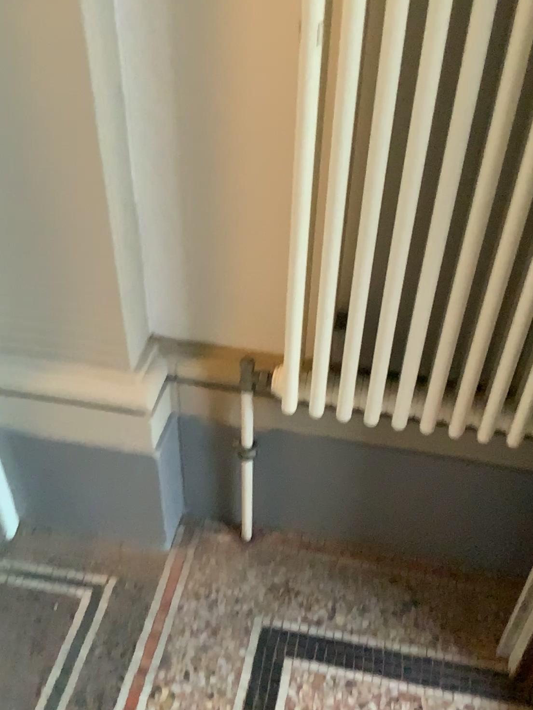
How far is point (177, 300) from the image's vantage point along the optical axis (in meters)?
1.33

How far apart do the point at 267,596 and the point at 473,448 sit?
1.70 feet

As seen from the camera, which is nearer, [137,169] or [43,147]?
[43,147]

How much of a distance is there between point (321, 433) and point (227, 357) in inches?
8.6

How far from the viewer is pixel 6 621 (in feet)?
4.66

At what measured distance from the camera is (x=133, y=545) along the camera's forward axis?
1.56 m

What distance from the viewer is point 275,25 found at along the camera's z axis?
3.32 feet

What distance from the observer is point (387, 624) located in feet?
4.71

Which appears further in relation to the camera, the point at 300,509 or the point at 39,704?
the point at 300,509

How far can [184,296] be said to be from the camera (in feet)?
4.35

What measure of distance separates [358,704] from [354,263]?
0.79 m

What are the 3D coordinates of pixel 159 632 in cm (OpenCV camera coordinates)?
(-20, 52, 142)

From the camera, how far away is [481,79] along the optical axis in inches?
35.7

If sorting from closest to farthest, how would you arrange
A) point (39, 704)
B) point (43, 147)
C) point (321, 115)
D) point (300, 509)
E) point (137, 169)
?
point (321, 115), point (43, 147), point (137, 169), point (39, 704), point (300, 509)

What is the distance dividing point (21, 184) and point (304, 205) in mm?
416

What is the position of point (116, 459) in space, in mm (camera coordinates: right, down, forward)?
(-275, 190, 1401)

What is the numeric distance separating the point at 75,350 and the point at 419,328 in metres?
0.59

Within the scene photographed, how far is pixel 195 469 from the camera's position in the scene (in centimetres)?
154

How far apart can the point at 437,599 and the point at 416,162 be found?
90cm

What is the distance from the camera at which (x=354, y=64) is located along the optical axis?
0.96 metres

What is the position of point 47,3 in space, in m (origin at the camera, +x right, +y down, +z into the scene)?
(-0.26, -0.42, 0.95)

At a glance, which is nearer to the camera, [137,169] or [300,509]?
[137,169]

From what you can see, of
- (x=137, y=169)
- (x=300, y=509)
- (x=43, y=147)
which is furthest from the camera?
(x=300, y=509)
